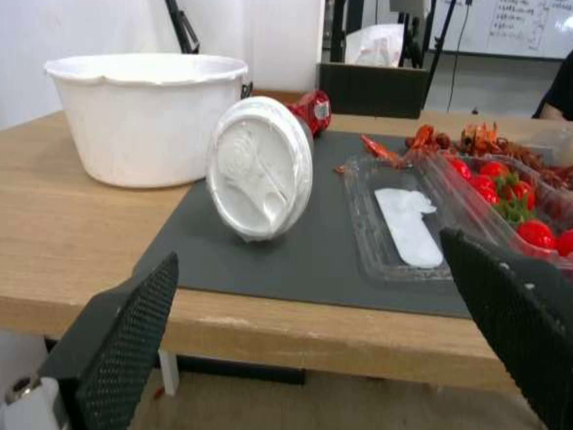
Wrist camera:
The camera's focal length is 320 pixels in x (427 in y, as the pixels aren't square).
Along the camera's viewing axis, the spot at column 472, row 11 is 224.2 centimeters out.
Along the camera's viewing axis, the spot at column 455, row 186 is 31.6 centimeters out.
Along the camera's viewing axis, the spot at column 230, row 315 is 21.4 centimeters out.
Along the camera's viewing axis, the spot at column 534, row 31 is 225.7 centimeters out.
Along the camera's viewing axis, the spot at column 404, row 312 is 21.9 centimeters out.
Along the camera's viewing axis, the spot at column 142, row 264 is 25.1 centimeters out.
